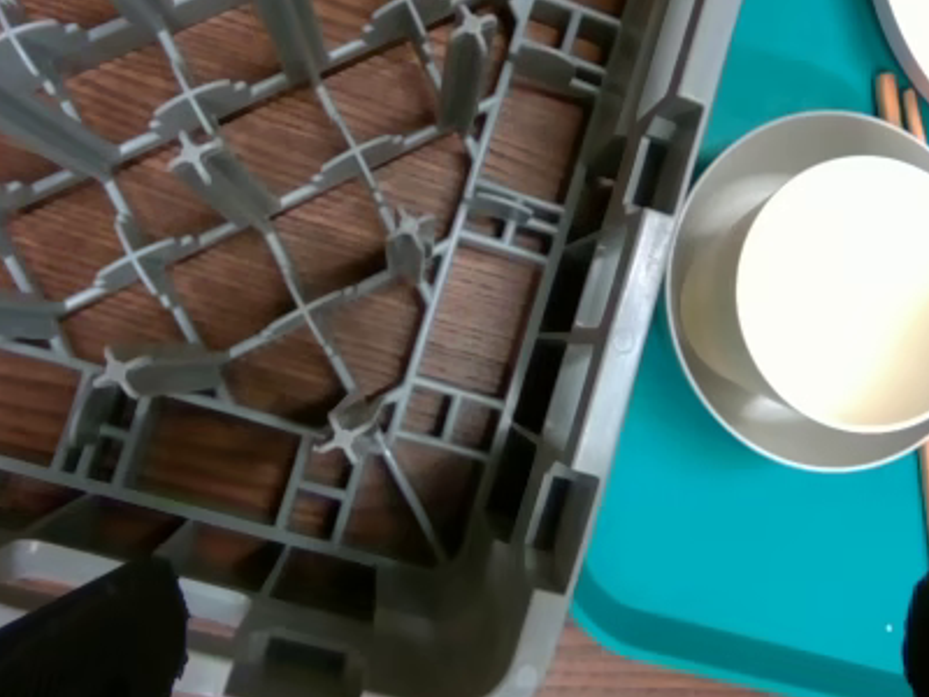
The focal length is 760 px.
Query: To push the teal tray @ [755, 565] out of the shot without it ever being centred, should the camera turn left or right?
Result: Left.
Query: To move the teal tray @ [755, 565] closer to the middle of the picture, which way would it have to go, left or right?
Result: Left.
